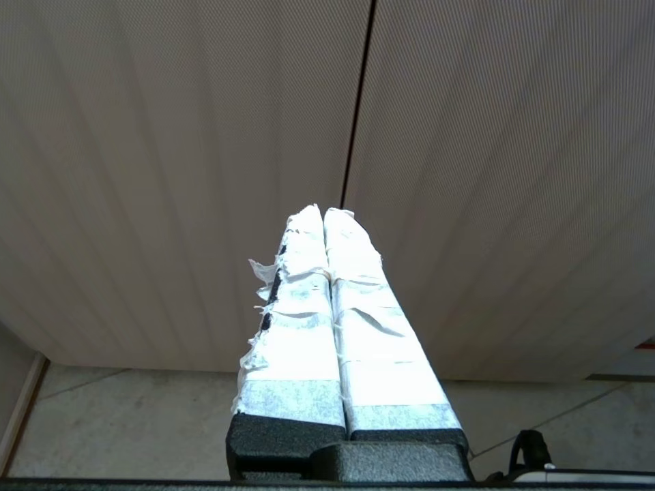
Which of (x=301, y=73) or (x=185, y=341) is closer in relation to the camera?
(x=301, y=73)

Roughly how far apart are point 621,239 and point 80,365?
2.401 ft

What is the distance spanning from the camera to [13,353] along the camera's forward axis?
0.639m

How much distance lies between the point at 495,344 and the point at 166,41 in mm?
540

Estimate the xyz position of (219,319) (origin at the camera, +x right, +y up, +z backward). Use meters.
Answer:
(-0.135, -0.092, -0.545)

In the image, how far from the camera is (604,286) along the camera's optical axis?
0.495 meters

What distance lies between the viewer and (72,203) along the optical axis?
14.44 inches

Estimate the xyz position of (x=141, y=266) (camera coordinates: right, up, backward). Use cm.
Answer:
(-19.3, -2.2, -44.6)

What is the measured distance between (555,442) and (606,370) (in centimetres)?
14.3

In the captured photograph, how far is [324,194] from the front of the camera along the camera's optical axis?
36.5 cm

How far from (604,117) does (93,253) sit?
44.3 cm

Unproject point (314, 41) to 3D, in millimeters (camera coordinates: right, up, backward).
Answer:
(-8, 119, -260)

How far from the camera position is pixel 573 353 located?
0.644 meters

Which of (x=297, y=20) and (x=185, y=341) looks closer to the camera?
(x=297, y=20)

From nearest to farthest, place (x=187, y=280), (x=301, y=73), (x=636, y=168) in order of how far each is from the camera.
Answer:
(x=301, y=73) < (x=636, y=168) < (x=187, y=280)

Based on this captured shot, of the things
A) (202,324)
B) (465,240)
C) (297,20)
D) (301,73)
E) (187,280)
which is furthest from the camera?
(202,324)

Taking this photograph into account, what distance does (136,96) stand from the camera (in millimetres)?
284

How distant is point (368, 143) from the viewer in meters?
0.322

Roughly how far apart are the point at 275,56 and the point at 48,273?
1.183 ft

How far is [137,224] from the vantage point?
39.2cm

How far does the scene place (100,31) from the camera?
25.0 centimetres

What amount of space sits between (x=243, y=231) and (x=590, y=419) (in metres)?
0.684

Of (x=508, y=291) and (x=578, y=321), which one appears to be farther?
(x=578, y=321)
